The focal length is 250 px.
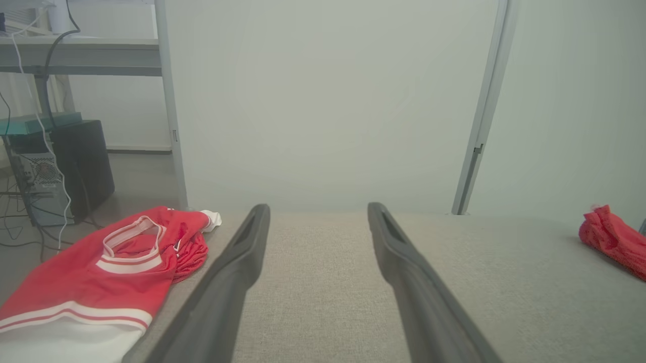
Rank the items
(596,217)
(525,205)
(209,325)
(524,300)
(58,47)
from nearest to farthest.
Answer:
(209,325) < (524,300) < (596,217) < (58,47) < (525,205)

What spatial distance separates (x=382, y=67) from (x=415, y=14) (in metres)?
0.16

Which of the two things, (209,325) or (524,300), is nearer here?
(209,325)

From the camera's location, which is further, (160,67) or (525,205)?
(525,205)

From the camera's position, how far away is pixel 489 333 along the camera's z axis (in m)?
0.27

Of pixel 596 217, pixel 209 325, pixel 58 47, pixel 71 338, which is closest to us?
pixel 209 325

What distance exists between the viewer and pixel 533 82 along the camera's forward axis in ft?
2.52

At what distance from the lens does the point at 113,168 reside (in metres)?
2.04

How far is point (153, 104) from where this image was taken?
238.4 centimetres

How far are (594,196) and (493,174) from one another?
48.6 cm

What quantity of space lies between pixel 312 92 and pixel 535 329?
0.70 m

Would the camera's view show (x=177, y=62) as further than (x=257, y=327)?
Yes

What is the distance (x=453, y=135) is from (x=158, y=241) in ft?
2.79

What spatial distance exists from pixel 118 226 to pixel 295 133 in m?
0.52

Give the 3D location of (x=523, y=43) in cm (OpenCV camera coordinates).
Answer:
(61.2, -46.1, 72.4)

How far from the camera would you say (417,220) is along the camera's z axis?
1.752ft

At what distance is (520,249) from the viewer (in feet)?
1.42

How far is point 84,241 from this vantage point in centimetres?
32.9

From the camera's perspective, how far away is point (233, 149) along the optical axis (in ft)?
2.54

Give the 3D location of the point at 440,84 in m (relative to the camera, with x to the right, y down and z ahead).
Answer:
(0.360, -0.334, 0.752)

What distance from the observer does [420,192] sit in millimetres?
875

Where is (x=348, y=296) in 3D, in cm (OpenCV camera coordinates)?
(3.2, 12.8, 30.8)

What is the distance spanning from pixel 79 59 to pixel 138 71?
15.5 centimetres
